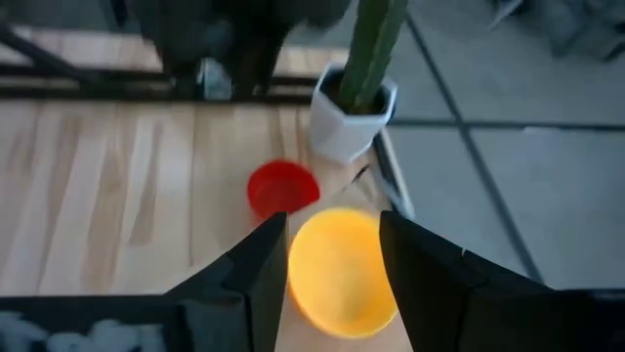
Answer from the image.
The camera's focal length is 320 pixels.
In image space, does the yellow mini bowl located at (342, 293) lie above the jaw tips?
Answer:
no
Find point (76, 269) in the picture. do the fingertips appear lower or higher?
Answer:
higher
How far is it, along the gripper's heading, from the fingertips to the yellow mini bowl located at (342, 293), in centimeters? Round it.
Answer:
approximately 16 cm
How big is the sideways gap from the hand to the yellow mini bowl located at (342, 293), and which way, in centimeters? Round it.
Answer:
2 cm to the right
